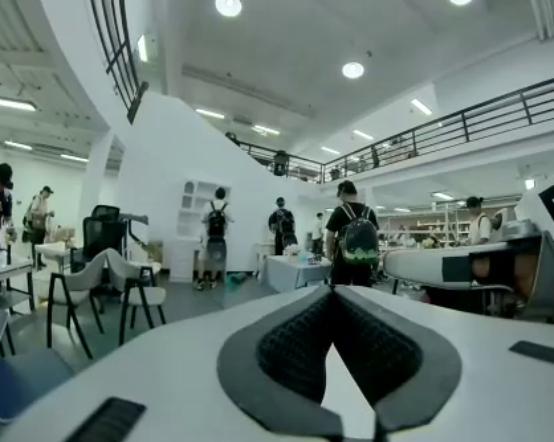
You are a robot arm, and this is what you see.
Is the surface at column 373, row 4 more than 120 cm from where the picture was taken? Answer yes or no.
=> yes
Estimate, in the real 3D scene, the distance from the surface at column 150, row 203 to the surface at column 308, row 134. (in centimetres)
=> 795 cm
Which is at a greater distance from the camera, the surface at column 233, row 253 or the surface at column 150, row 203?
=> the surface at column 233, row 253
